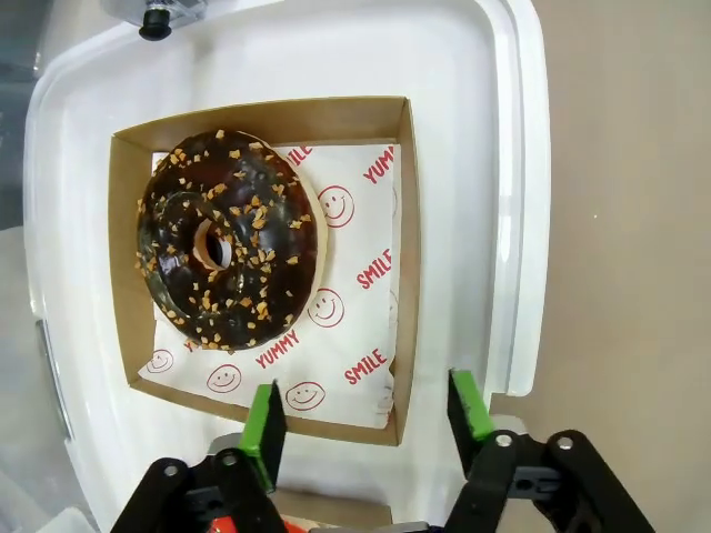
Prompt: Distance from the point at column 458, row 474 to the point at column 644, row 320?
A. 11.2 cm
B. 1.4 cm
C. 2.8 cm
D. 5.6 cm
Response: A

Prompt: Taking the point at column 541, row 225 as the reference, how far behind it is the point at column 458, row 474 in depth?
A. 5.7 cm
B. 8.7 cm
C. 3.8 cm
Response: C

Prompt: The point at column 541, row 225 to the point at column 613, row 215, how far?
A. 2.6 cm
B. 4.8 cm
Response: B

